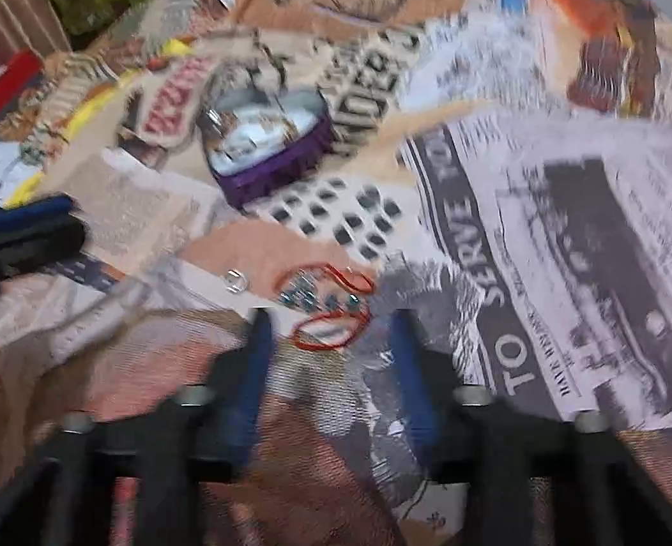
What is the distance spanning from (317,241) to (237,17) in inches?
18.70

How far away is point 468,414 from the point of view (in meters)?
0.076

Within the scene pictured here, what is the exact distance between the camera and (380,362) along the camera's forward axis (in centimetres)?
15.9

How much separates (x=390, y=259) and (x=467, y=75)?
0.655 ft

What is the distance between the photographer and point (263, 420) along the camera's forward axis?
5.62 inches

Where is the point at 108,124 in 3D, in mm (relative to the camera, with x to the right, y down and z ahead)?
(-241, -149, 344)

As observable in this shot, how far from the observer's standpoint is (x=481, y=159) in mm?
218

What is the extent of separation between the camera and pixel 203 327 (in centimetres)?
17.6

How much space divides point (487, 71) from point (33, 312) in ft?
1.363

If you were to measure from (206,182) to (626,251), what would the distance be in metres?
0.301

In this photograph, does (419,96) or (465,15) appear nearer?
(419,96)

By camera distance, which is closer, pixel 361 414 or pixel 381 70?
pixel 361 414

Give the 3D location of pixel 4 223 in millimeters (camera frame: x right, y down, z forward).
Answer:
(-145, -16, 127)

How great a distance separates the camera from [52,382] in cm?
15.5

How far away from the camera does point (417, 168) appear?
0.214 m

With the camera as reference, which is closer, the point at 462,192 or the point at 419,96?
the point at 462,192

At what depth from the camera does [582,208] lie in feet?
0.682

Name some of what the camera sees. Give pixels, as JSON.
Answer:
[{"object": "red bracelet", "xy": [333, 319]}, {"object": "silver ring", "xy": [236, 280]}]
